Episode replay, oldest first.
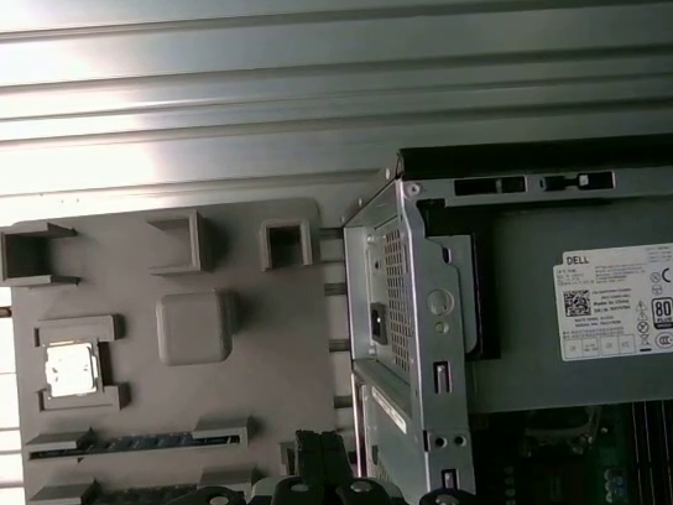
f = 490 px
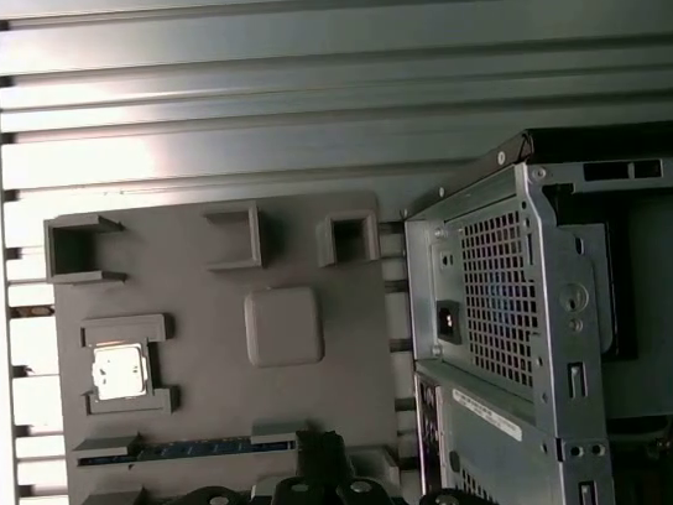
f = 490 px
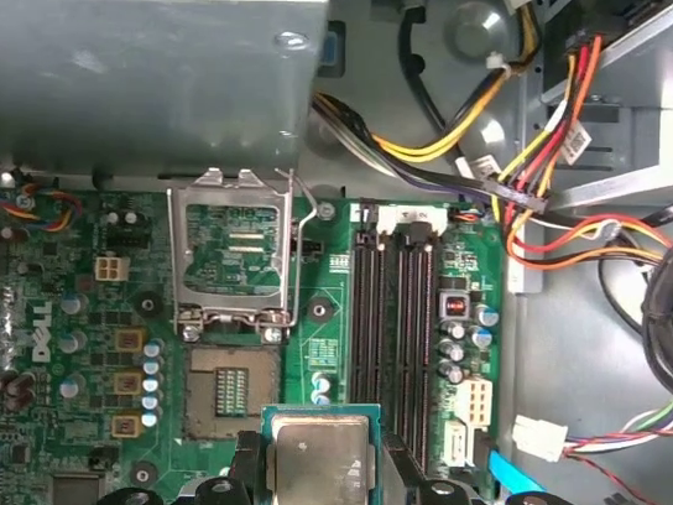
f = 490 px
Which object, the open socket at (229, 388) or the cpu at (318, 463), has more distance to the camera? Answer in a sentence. That's the open socket.
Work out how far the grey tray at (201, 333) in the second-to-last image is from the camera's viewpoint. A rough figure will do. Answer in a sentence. That's 32 centimetres.
